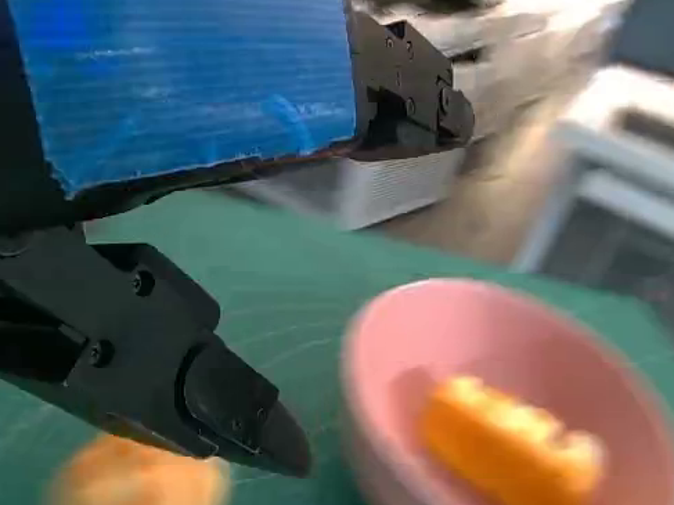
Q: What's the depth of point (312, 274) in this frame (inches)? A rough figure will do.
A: 20 in
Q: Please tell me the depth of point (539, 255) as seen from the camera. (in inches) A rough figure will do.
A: 52 in
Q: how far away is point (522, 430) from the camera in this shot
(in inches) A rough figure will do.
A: 12 in
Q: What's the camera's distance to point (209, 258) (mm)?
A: 490 mm
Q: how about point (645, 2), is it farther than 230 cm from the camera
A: no
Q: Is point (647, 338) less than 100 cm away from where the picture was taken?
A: yes
